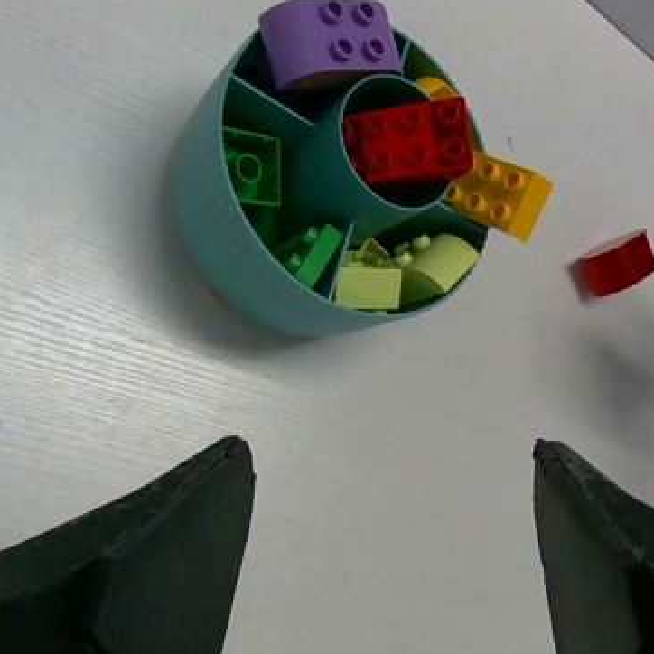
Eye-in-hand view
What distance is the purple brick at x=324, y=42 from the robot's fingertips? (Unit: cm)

About 21.6 cm from the purple brick at x=324, y=42.

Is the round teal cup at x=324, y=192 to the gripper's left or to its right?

For the round teal cup at x=324, y=192, it's left.

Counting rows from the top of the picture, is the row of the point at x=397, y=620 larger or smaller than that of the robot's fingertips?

The row number is larger for the point at x=397, y=620.

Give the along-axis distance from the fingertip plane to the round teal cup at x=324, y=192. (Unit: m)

0.183 m forward.

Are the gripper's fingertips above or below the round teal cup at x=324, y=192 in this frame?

The gripper's fingertips appear below the round teal cup at x=324, y=192 in the frame.

